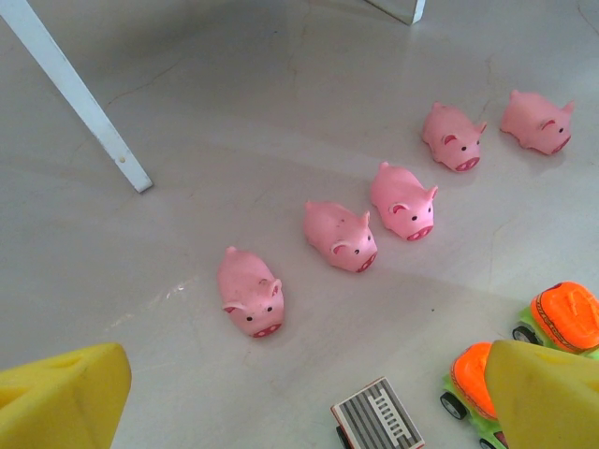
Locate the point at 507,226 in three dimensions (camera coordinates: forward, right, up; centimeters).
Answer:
(23.0, 13.1, -0.2)

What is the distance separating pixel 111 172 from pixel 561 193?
1.024ft

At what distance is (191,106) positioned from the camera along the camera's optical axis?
30.0cm

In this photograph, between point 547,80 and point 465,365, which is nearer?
point 465,365

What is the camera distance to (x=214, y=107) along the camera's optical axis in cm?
29.8

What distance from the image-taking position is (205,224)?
0.796 ft

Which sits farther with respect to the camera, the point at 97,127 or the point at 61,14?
the point at 61,14

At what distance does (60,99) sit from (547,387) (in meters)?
0.38

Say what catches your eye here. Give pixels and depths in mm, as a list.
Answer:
- orange-topped cars [566, 318]: 166 mm

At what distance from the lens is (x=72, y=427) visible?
2.90 inches

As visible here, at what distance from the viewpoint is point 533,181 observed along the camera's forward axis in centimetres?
24.6

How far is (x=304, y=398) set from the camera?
0.19m

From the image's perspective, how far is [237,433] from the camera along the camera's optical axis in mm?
180

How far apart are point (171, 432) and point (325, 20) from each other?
0.36 meters

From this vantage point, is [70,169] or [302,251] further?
[70,169]

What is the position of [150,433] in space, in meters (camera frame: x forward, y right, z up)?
(0.182, -0.075, -0.105)

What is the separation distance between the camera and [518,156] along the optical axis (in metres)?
0.26

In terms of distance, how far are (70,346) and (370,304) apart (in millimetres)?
171
